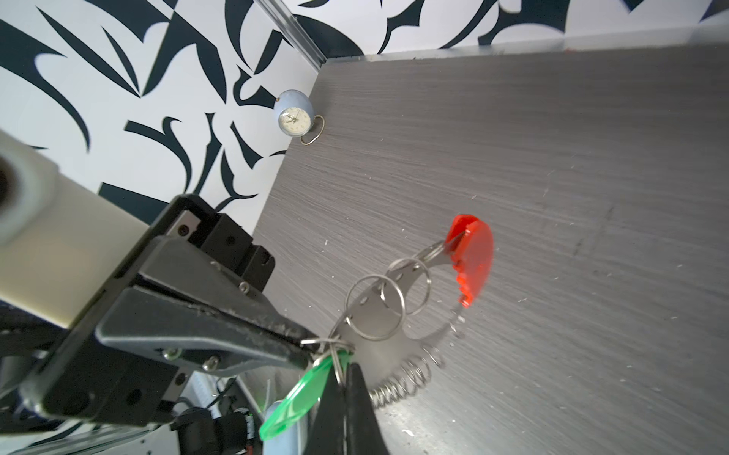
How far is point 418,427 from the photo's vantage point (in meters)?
0.340

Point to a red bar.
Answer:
(473,256)

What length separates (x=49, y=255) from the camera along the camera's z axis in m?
0.099

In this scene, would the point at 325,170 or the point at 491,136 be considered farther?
the point at 325,170

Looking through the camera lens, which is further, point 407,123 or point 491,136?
point 407,123

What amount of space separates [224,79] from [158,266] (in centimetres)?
59.9

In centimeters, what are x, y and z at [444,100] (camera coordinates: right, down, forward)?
(16.3, -20.8, 43.3)

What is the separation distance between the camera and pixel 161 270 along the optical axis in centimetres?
10.8

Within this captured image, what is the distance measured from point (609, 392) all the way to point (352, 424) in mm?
336

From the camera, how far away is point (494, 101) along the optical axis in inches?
15.13

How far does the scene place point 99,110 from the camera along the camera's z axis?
0.446 metres

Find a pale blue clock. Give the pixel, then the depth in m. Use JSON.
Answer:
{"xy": [293, 114], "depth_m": 0.549}

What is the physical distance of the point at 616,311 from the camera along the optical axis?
26.1 centimetres

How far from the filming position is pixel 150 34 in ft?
1.518

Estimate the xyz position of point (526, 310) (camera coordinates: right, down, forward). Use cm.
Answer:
(21.2, 9.0, 30.3)

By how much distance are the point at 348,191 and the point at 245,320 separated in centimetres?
42.6

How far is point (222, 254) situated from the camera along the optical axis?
15.3 cm

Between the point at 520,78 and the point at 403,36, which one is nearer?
the point at 520,78

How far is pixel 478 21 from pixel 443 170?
0.231 m
